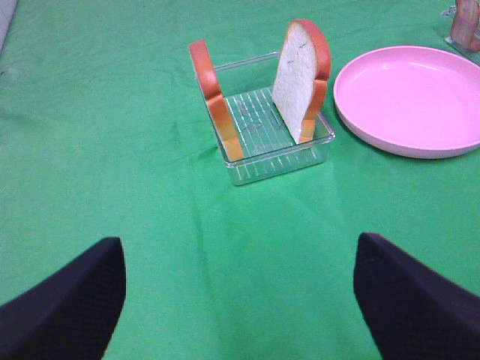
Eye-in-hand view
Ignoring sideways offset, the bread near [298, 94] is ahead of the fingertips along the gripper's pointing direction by 351 millimeters.
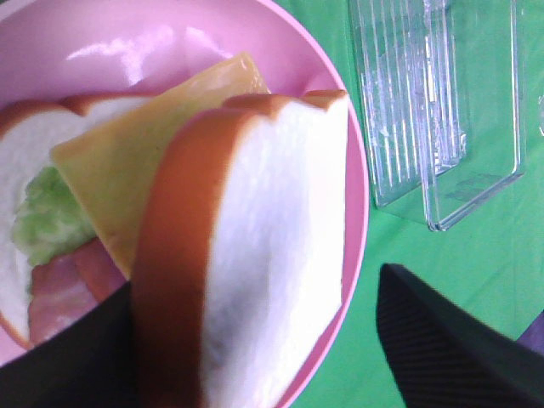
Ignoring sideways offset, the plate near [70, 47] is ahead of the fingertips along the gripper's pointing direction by 59 millimeters.
